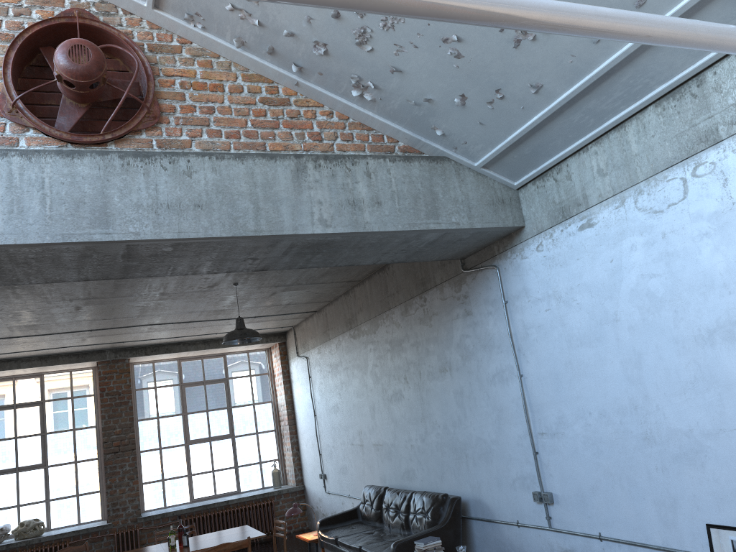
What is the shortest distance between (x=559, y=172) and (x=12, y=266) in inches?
168

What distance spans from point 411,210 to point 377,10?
3.63 metres

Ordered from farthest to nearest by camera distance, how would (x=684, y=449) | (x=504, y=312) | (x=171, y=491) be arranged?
(x=171, y=491) → (x=504, y=312) → (x=684, y=449)

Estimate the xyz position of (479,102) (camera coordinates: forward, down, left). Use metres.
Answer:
(4.85, -1.32, -0.85)

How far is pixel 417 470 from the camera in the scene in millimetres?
7981

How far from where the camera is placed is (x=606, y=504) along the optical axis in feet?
16.4

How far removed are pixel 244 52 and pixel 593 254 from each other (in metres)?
3.16

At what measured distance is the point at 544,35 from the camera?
13.4 feet

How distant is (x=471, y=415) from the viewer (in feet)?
22.2

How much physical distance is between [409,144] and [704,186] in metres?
2.40

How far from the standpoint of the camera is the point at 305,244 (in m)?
5.20

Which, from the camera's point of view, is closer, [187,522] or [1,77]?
[1,77]

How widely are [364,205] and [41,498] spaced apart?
991cm

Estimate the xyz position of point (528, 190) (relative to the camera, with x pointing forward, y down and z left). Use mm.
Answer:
(5645, -761, -1423)

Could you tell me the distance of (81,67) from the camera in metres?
4.32

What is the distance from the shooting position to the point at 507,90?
183 inches

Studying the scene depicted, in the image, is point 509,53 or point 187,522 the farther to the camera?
point 187,522

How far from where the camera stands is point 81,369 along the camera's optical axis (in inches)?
486

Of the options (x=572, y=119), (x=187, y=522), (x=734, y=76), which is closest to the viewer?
(x=734, y=76)

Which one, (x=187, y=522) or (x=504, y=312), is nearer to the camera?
(x=504, y=312)

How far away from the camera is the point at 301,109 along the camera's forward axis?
5283 millimetres

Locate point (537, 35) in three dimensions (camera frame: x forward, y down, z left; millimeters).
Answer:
(4107, -1549, -1091)

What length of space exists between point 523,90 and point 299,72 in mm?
1767
